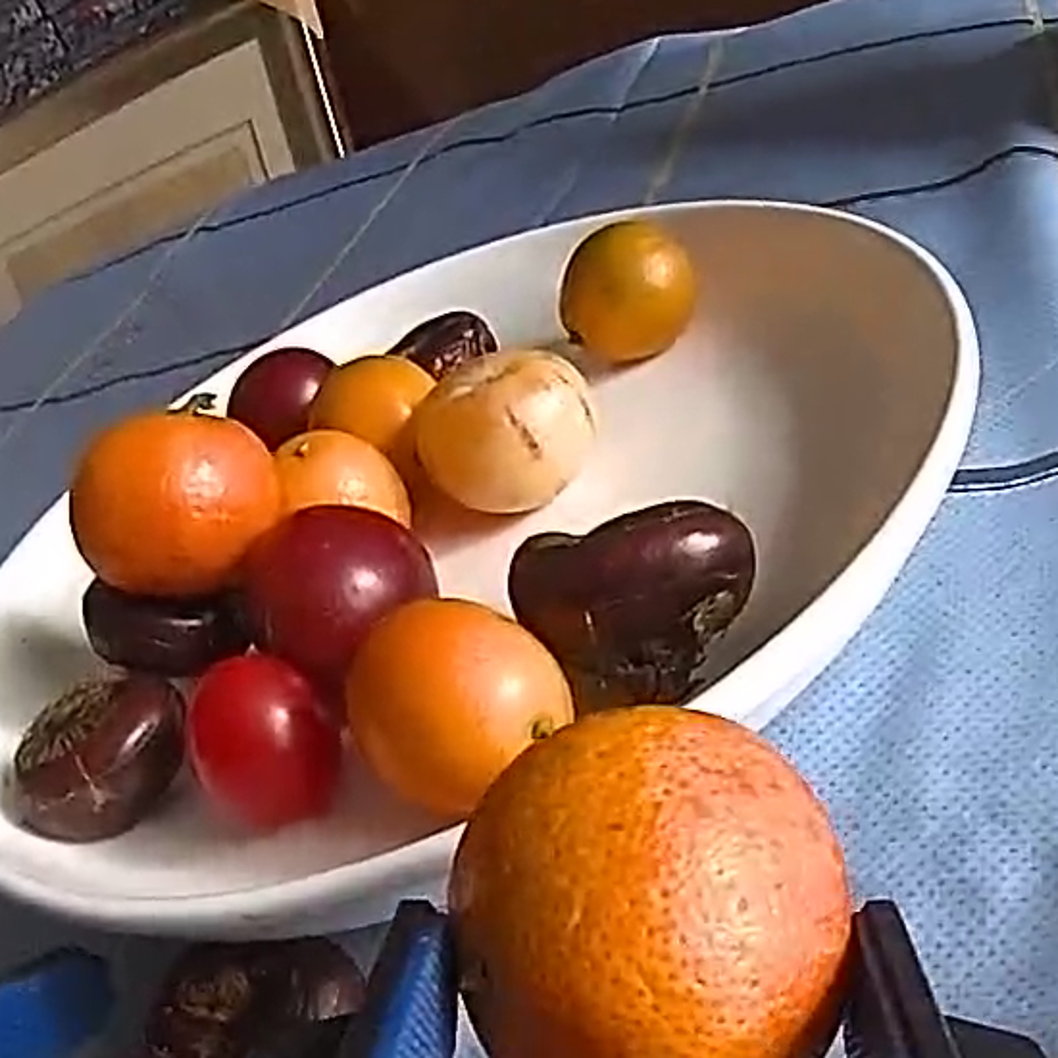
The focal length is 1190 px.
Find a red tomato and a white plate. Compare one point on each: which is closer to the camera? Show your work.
Red tomato: at (264, 743), depth ≈ 20.0 cm
White plate: at (810, 403), depth ≈ 27.1 cm
Comparison: 20.0 < 27.1
Answer: red tomato
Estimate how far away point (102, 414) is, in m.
0.47
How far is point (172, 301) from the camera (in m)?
0.56
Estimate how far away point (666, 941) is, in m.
0.10
